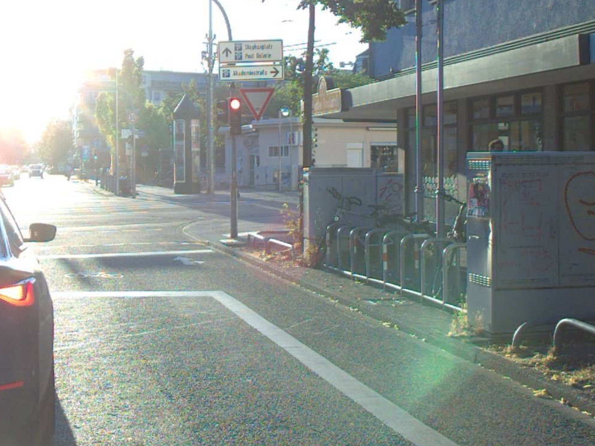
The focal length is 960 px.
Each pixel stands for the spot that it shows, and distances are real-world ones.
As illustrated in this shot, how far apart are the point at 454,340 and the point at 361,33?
10.8 m

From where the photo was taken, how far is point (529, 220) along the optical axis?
914cm

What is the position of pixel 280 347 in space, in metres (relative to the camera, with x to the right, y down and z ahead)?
(-0.16, 1.06, 8.70)

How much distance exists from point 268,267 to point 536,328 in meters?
7.08

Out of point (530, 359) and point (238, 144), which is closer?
point (530, 359)

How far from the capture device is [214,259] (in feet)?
56.0

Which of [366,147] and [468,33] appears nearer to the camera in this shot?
[468,33]

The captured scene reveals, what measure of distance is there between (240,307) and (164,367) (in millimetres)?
3593

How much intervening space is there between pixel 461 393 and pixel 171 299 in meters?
5.30

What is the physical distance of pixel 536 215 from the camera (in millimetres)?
9159

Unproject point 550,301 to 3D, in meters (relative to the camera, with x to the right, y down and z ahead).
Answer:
(2.33, 0.68, 9.23)

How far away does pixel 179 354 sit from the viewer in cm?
818

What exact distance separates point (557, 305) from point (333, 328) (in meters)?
2.14

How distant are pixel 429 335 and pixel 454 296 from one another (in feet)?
4.11

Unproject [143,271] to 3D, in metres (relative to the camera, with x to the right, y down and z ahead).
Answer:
(-2.41, 0.73, 14.95)

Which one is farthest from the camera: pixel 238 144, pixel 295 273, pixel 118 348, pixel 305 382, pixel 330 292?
pixel 238 144

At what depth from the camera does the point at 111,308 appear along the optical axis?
10.9 metres

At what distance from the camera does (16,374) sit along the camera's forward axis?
4.62 metres

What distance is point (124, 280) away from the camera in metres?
13.6

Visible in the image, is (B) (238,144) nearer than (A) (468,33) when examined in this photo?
No

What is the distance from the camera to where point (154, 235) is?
23126 mm

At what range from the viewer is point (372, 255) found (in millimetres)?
15238

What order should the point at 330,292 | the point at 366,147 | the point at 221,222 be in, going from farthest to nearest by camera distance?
the point at 366,147 → the point at 221,222 → the point at 330,292
